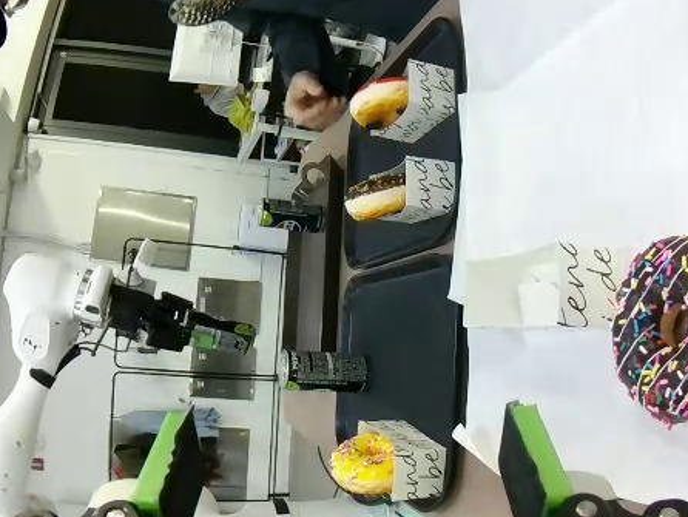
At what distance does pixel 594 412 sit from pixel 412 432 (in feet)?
0.797

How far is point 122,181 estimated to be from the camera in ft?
12.632

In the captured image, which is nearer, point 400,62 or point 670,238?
point 670,238

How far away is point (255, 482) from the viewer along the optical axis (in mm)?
3623

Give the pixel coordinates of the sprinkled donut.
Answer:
(684,329)

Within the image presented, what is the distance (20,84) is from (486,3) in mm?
3968

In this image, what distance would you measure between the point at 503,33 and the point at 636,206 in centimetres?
21.4

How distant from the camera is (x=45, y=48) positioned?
3722mm

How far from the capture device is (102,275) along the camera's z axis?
72.0 cm

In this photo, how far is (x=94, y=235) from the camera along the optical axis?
3.763 meters

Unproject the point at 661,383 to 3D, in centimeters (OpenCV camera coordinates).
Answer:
(15.5, 6.0, 24.0)

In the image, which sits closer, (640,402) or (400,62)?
(640,402)

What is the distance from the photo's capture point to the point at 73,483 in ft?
10.968

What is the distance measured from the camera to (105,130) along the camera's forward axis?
388.1 centimetres

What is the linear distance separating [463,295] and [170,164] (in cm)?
383.1

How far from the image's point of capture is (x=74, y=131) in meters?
3.828

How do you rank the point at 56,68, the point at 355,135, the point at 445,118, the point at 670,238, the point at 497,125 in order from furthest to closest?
the point at 56,68, the point at 355,135, the point at 445,118, the point at 497,125, the point at 670,238

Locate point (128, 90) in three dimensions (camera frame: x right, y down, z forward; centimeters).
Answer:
(-163.8, -129.2, 396.4)
